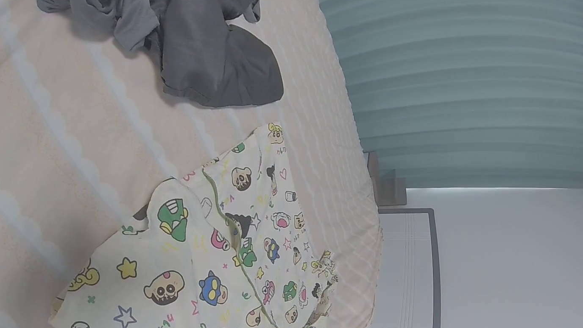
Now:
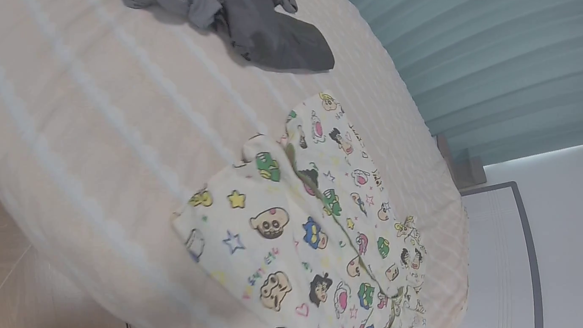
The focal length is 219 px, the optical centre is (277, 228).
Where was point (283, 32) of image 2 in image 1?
[232, 59]
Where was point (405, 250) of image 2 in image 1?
[317, 284]
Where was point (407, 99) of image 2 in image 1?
[349, 121]
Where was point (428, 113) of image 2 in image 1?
[366, 131]
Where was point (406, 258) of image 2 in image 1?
[317, 291]
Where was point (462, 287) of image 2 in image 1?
[368, 307]
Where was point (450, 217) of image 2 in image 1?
[365, 241]
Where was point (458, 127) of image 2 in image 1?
[391, 149]
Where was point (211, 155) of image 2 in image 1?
[123, 239]
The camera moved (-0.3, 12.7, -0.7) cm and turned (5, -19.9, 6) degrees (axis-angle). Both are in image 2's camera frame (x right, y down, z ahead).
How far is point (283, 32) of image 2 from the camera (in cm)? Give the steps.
Same point in image 1: (232, 59)
Lens distortion: too large to triangulate
Estimated depth: about 30.4 cm
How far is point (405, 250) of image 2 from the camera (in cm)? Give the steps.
Same point in image 1: (317, 284)
Lens distortion: too large to triangulate
Estimated depth: about 51.3 cm
